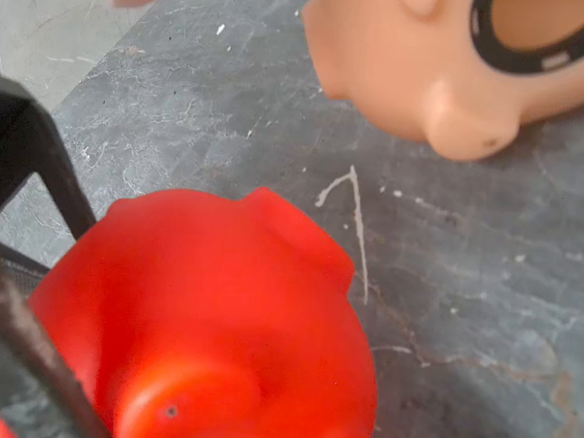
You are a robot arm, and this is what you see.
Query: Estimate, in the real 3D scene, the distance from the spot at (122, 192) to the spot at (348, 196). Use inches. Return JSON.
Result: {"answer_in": 6.4}
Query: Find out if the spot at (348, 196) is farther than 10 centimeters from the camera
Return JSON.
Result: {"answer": true}
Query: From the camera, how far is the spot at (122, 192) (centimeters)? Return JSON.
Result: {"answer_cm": 27.8}
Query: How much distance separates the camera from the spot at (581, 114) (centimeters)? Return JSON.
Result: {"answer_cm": 18.9}
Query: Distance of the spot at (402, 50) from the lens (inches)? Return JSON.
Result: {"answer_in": 5.7}
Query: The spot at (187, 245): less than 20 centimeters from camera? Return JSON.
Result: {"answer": true}
